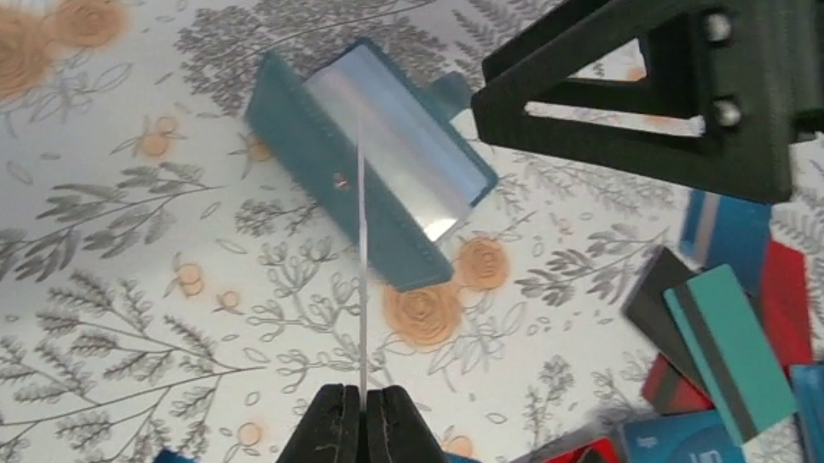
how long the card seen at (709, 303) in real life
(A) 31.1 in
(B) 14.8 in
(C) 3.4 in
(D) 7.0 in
C
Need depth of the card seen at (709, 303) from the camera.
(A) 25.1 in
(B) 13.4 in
B
